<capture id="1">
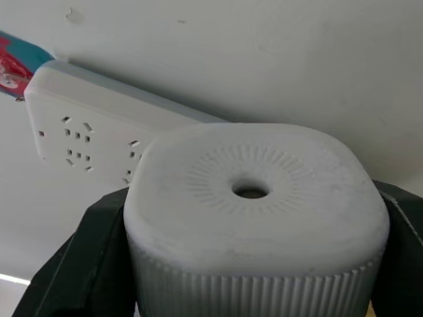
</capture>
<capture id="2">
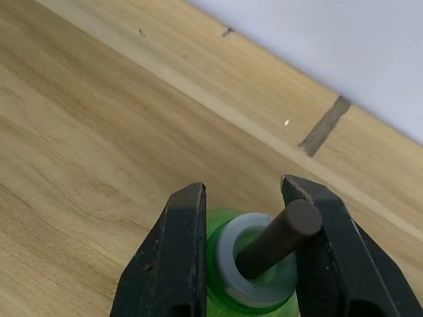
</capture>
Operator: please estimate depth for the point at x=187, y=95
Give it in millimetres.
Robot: 166
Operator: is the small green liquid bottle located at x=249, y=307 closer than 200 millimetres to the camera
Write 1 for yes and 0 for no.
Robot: 1
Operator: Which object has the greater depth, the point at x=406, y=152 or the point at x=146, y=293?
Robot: point at x=406, y=152
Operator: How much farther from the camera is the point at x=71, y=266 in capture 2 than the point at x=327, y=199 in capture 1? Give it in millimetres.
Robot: 52
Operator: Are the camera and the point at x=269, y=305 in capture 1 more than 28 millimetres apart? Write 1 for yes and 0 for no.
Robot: 1
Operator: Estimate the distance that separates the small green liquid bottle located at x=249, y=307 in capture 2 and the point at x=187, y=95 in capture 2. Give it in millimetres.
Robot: 107
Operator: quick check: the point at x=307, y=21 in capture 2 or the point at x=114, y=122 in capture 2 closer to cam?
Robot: point at x=114, y=122 in capture 2
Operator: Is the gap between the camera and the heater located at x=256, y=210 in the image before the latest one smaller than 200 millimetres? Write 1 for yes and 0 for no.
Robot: 1
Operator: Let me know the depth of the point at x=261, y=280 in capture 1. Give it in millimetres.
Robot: 63
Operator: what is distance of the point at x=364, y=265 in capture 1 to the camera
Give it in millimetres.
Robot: 66
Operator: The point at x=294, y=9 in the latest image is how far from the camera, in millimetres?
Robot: 188
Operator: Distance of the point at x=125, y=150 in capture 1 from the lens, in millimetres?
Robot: 206
